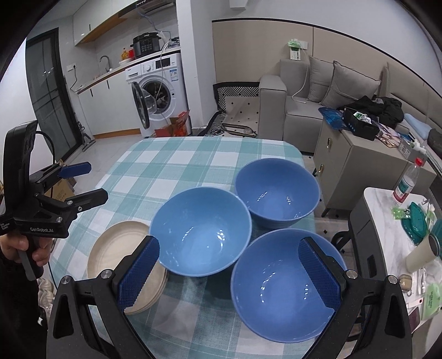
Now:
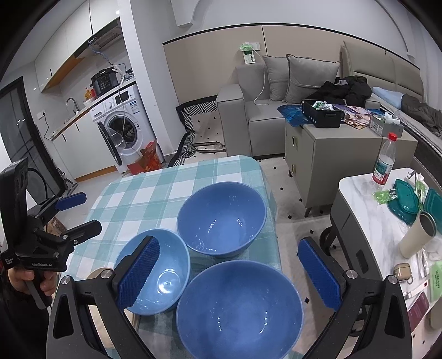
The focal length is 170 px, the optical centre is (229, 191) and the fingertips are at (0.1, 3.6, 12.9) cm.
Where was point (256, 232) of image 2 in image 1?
[307, 212]
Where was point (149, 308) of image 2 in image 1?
[180, 268]
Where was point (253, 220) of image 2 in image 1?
[303, 201]
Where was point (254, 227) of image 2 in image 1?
[305, 207]
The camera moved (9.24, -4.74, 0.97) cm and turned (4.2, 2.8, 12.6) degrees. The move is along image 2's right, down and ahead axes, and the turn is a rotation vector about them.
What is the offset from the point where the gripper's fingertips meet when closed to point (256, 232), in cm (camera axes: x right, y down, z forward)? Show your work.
Same point in image 1: (307, 212)
Lens distortion: too large to triangulate
Estimated depth ≈ 26.4 cm
Right of the camera ≈ 4.4 cm
Down from the camera ≈ 6.6 cm
From the fingertips = (right, down, depth) − fingertips = (4.4, 6.6, 26.4) − (0.1, 3.6, 12.9) = (4.3, 3.0, 13.5) cm
Between the fingers? no
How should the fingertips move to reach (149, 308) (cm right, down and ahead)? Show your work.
Same point in image 1: (180, 268)
Lens distortion: too large to triangulate
Estimated depth ≈ 22.1 cm
Right of the camera ≈ -14.2 cm
Down from the camera ≈ 20.8 cm
From the fingertips = (right, down, depth) − fingertips = (-14.2, 20.8, 22.1) − (0.1, 3.6, 12.9) = (-14.3, 17.2, 9.2) cm
Between the fingers? no
